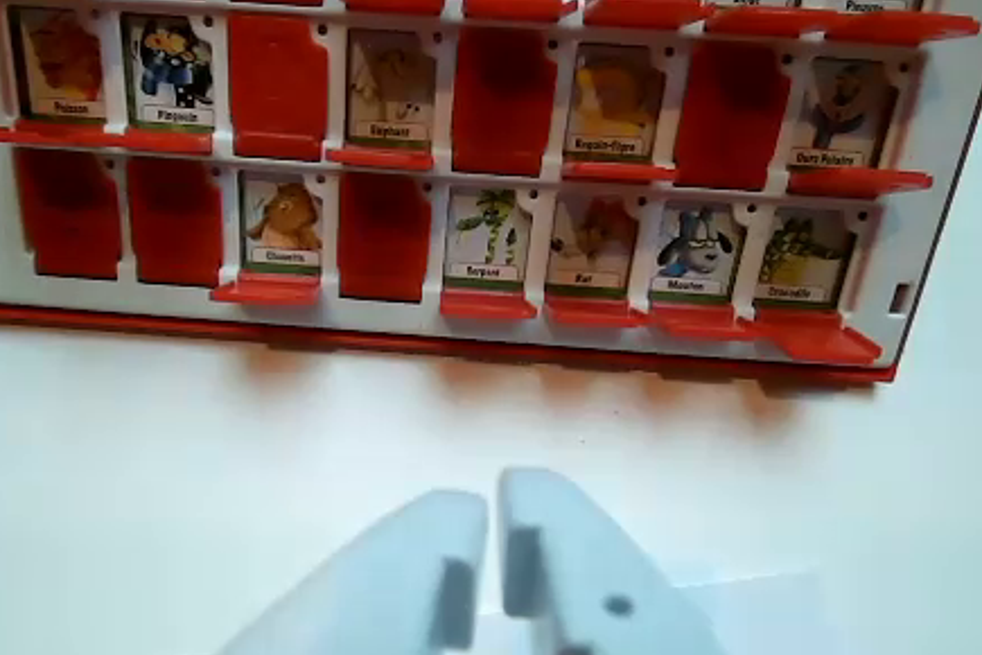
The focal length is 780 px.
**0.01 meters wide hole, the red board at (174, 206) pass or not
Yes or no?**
no

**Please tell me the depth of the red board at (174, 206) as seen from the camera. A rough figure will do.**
23 centimeters.

